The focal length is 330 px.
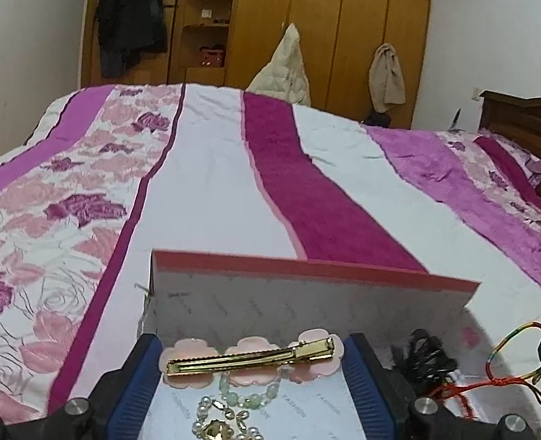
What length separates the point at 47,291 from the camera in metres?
0.241

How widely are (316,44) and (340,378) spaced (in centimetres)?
254.8

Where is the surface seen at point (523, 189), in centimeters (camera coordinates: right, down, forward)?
(111.1, -17.3, 113.4)

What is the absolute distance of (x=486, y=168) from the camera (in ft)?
3.933

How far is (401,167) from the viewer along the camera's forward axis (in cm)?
98.8

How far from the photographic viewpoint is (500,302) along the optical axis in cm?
37.3

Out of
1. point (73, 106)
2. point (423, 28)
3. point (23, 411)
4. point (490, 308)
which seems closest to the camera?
point (23, 411)

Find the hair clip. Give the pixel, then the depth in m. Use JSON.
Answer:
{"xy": [252, 360], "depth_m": 0.104}

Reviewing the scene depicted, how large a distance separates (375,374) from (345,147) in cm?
99.7

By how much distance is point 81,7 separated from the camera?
2200 mm

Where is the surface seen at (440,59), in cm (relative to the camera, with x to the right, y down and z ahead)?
(137.4, -132.9, 218.2)

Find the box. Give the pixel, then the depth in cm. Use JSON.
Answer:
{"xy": [310, 277], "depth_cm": 22.5}

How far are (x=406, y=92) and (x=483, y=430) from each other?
292.3 centimetres

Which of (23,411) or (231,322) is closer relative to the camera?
(23,411)

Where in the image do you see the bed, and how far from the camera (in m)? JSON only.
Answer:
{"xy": [211, 169], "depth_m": 0.657}

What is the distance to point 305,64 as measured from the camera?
2342 mm

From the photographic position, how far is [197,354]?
0.106m

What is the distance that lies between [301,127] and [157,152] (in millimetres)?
527

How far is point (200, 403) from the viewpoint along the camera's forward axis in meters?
0.191

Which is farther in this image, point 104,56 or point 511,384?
point 104,56
